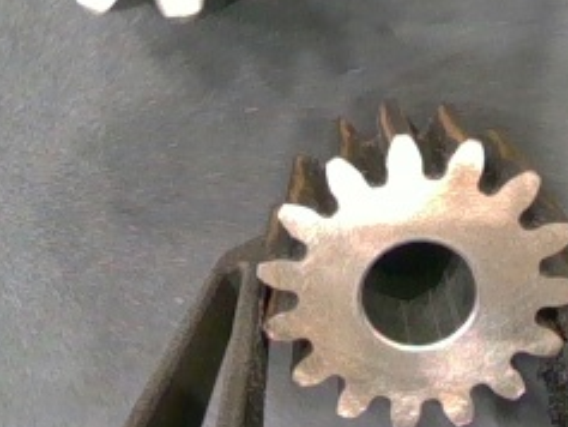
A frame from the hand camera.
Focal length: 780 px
The surface at x=65, y=39: less than 0.23 metres from camera?
(a) Yes (b) No
a
The surface at x=418, y=34: less than 0.063 metres from camera?
(a) Yes (b) No
b
The surface at x=137, y=193: less than 0.05 metres from camera?
(a) No (b) Yes
a
The surface at x=92, y=337: less than 0.3 metres from camera?
(a) Yes (b) No
a
The surface at x=305, y=257: less than 0.2 metres from camera?
(a) Yes (b) No
a
The surface at x=427, y=353: less than 0.2 metres from camera?
(a) No (b) Yes
b
Range to the surface at x=494, y=368?
(a) 0.05 metres (b) 0.11 metres (c) 0.16 metres (d) 0.07 metres
b
How far is the surface at x=494, y=368 to the surface at x=92, y=337?
(a) 0.07 metres (b) 0.03 metres (c) 0.04 metres
a
